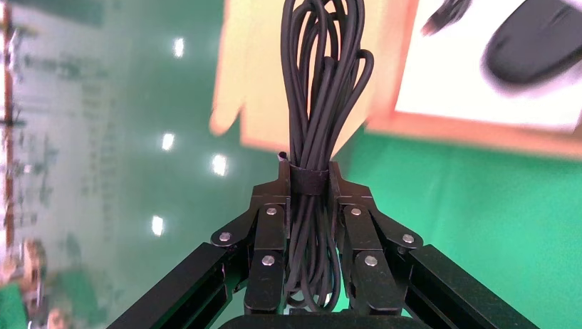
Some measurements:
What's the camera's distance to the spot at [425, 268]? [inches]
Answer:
The camera is 3.7 inches from the spot at [425, 268].
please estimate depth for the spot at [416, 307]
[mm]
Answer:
About 101 millimeters.
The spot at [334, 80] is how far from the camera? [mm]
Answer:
141 millimeters, roughly.
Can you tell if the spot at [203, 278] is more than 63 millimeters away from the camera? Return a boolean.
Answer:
True
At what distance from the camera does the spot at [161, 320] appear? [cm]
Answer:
7.5 centimeters from the camera.
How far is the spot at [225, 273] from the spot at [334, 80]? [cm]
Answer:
About 9.5 centimeters, straight-line.
